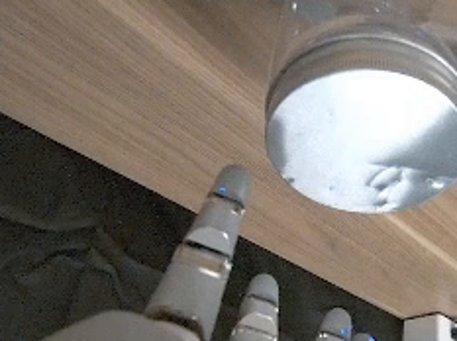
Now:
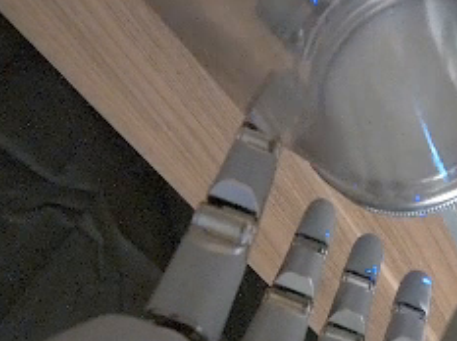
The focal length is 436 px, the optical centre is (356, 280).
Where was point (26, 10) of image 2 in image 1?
out of view
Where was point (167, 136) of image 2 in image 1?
[141, 147]
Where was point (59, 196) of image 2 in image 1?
[60, 241]
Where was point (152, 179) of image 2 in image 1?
[142, 192]
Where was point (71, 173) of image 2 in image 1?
[63, 214]
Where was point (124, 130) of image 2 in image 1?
[99, 154]
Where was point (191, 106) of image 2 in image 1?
[152, 113]
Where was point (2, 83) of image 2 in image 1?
out of view
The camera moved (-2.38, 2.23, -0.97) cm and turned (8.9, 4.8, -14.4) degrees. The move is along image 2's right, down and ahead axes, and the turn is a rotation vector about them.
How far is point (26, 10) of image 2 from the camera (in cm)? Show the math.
Match in image 1: out of view, so can't triangulate
Depth ≈ 30.7 cm
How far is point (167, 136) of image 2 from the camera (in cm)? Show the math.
Match in image 1: (141, 147)
Lens distortion: small, but non-square pixels can throw off triangulation
Depth ≈ 37.1 cm
